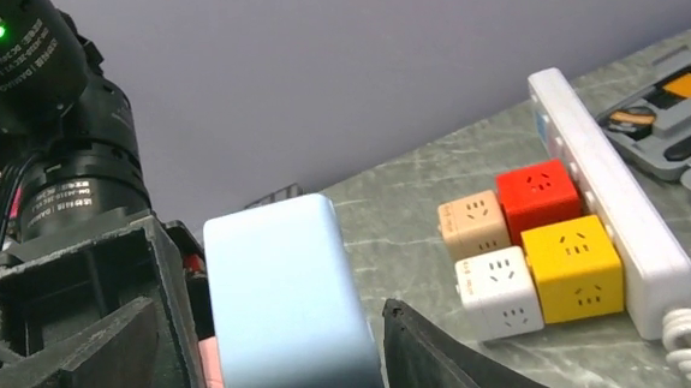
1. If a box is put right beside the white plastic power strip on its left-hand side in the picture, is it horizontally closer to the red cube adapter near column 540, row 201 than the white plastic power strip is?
yes
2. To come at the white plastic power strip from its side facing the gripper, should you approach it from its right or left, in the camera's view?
left
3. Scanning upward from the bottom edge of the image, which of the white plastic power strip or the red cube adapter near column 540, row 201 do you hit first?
the white plastic power strip
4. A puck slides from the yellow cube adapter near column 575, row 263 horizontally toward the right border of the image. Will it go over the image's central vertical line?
no
